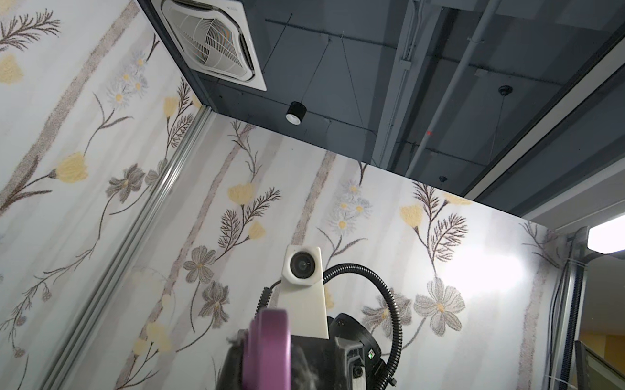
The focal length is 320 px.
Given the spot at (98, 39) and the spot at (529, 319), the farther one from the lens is the spot at (529, 319).
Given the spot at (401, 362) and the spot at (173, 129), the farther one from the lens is the spot at (173, 129).
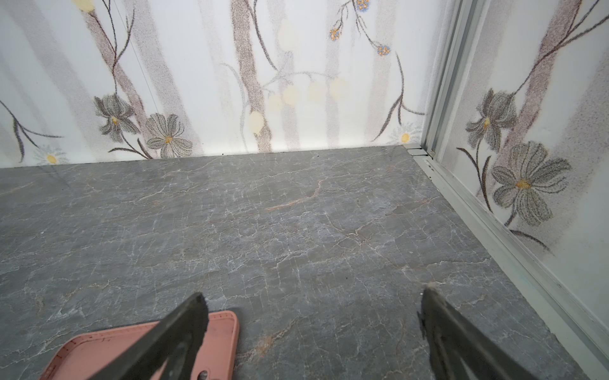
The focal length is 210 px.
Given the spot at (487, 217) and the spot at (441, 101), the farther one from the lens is the spot at (441, 101).
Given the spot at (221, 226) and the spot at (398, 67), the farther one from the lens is the spot at (398, 67).
